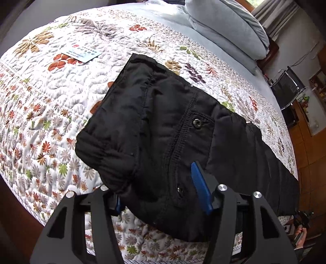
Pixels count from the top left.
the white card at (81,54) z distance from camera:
16 cm
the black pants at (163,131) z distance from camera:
13 cm
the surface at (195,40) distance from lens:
53 cm
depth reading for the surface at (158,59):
27 cm
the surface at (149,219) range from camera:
10 cm
